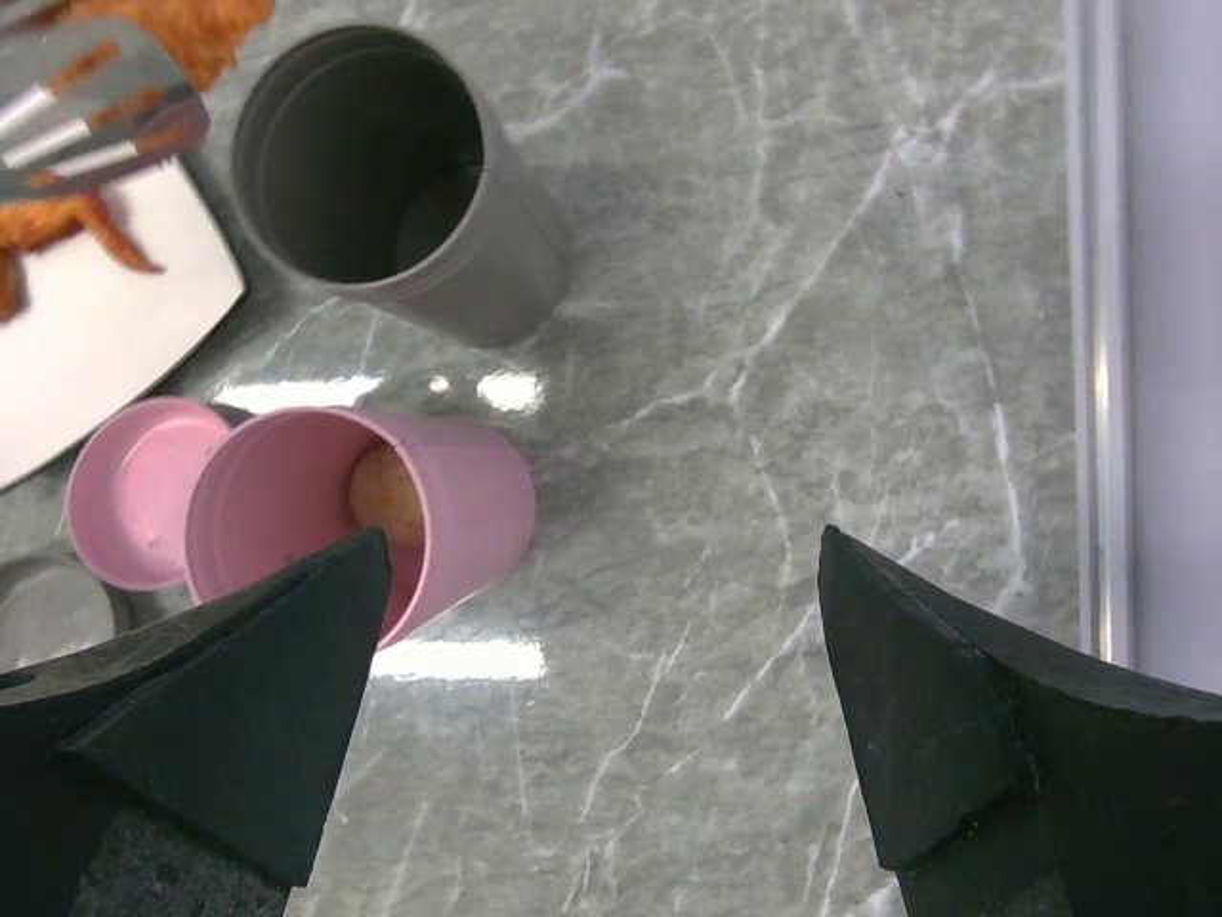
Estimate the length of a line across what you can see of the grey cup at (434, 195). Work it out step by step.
Real size ≈ 16.7 cm
Opposite edges: (247, 101), (568, 262)
Size in the image = √((568 - 247)² + (262 - 101)²) = 359 px
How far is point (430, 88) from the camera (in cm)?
33.2
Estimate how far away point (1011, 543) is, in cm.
40.3
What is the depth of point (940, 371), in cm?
40.6
